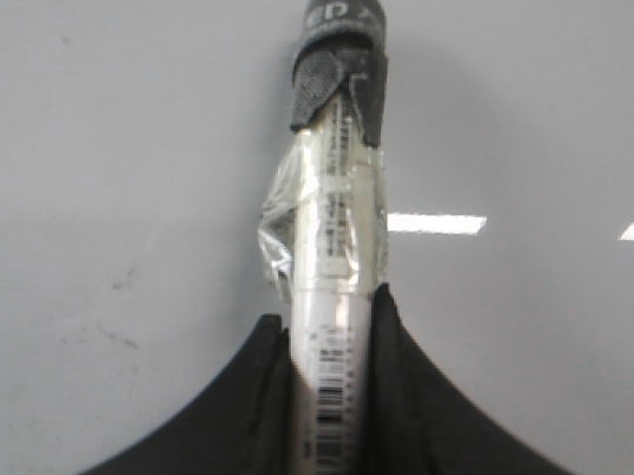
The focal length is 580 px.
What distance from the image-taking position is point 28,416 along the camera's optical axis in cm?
14.1

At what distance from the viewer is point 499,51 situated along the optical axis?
161mm

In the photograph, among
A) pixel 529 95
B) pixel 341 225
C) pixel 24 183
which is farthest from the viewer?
pixel 529 95

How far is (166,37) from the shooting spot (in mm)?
147

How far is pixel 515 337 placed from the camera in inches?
6.27

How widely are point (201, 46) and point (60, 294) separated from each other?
7.1 centimetres

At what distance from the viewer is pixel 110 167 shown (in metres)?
0.144

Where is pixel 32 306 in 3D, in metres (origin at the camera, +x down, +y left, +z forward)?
(0.016, 0.068, 0.141)

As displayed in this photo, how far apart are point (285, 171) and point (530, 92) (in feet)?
0.276

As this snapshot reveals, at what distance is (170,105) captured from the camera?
147 millimetres

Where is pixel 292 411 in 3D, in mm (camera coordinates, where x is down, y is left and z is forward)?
(31, 4, 103)

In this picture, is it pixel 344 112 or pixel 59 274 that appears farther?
pixel 59 274

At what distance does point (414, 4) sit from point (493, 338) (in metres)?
0.094

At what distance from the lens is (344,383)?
103mm

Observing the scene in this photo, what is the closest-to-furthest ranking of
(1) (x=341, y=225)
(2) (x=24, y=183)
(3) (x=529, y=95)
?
(1) (x=341, y=225)
(2) (x=24, y=183)
(3) (x=529, y=95)

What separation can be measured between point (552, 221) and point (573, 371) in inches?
1.66

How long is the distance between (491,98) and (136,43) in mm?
95

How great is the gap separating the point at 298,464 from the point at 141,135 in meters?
0.088

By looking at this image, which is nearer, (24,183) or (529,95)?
(24,183)

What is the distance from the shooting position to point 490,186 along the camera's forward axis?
0.159m

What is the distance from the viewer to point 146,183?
14.6 centimetres

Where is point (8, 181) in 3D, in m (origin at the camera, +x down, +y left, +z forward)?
(-0.013, 0.073, 0.141)
